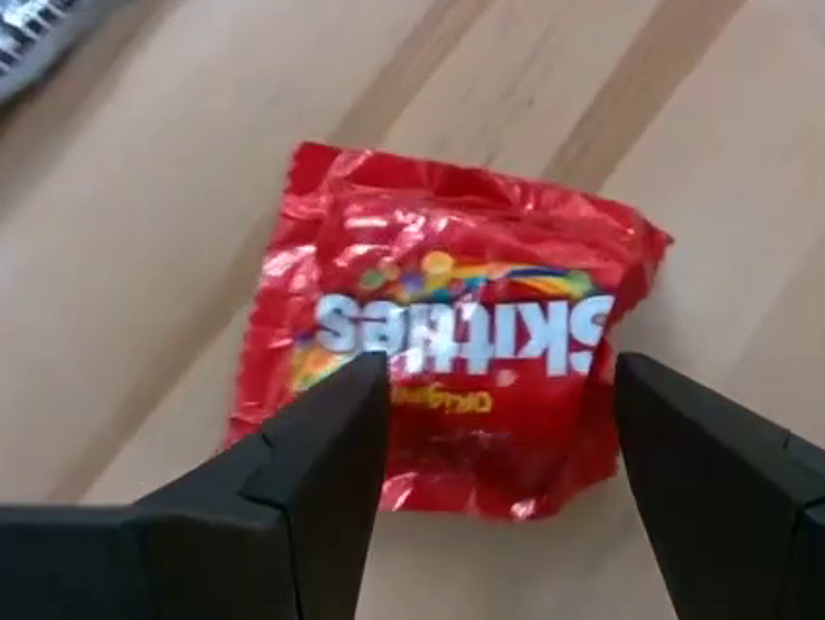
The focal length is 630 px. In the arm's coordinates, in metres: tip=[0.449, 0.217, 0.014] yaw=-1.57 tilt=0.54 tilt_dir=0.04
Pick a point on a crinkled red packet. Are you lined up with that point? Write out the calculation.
Crinkled red packet: pixel (472, 271)
Going straight down, the gripper lands at: (510, 385)
Offset right in the picture ~ -0.006 m
Offset up in the picture ~ 0.020 m
Picture right, in the arm's axes = (cos(yaw), sin(yaw)) = (cos(-1.57), sin(-1.57)) = (0.001, -1.000)
Picture up, in the arm's axes = (-sin(yaw), cos(yaw)) = (1.000, 0.001)
Move = offset right * picture right + offset up * picture up = -0.006 * (0.001, -1.000) + 0.020 * (1.000, 0.001) = (0.020, 0.006) m
Target = tip + move = (0.449, 0.217) + (0.020, 0.006) = (0.469, 0.223) m
Distance to move = sqrt(0.020**2 + 0.006**2) = 0.021 m
Lined up (within 0.02 m)? 0.021 >= 0.02, so no
